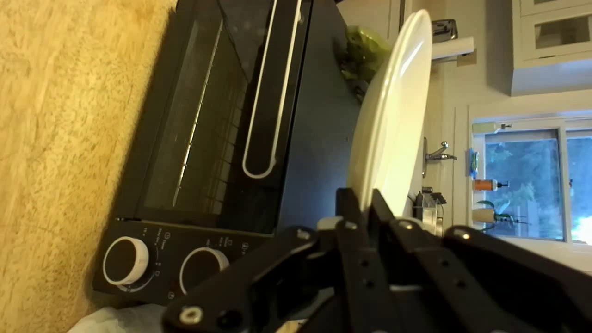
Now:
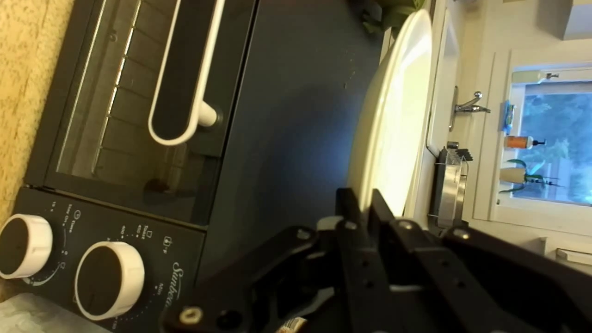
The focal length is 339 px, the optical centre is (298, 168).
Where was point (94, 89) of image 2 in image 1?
[172, 146]
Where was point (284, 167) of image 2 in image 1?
[313, 196]
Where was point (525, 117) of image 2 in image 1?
[489, 163]
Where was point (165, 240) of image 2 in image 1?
[243, 245]
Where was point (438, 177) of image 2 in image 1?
[417, 220]
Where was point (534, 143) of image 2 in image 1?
[499, 185]
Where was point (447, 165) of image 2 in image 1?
[424, 208]
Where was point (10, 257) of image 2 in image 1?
[120, 268]
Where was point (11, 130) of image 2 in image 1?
[103, 179]
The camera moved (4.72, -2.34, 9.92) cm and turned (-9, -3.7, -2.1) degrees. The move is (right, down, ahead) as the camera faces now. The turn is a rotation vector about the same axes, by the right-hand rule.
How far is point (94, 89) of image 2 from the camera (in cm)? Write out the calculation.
Same point in image 1: (172, 146)
Lens distortion: small
Without the rotation = (172, 146) rotated by (9, 3.7, 2.1) degrees = (196, 88)
Shift in x = 196 - 94 = 102 px
Pixels from centre = 196 - 298 = -102 px
Depth = (focal length · move right - pixels from centre · move ahead) / shift = (339 · 4.72 - (-102) · 9.92) / 102 = (1600.08 - (-1011.84)) / 102 = 2611.92 / 102 = 25.6 cm
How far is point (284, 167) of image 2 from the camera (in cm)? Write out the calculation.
Same point in image 1: (313, 196)
Lens distortion: small
Without the rotation = (313, 196) rotated by (9, 3.7, 2.1) degrees = (335, 144)
Shift in x = 335 - 284 = 51 px
Pixels from centre = 335 - 298 = 37 px
Depth = (focal length · move right - pixels from centre · move ahead) / shift = (339 · 4.72 - 37 · 9.92) / 51 = (1600.08 - 367.04) / 51 = 1233.04 / 51 = 24.2 cm
